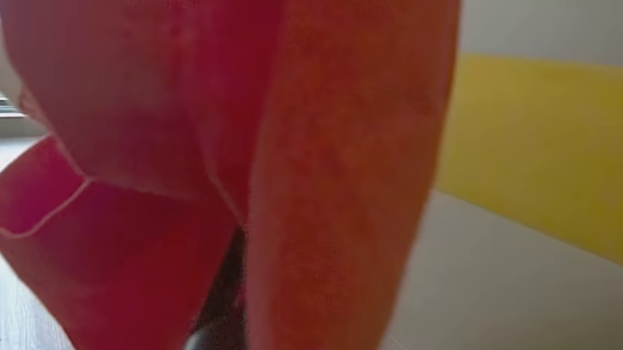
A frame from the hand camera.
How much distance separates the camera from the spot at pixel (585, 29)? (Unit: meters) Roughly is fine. I'd estimate 1.17m.
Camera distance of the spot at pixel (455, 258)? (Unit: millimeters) Roughly 916mm.
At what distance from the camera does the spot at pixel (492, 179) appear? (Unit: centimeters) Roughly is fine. 122cm from the camera.
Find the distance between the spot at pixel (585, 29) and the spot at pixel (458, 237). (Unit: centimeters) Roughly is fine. roughly 53cm
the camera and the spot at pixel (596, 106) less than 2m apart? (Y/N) Y
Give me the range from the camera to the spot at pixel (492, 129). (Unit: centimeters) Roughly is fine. The depth is 123cm.
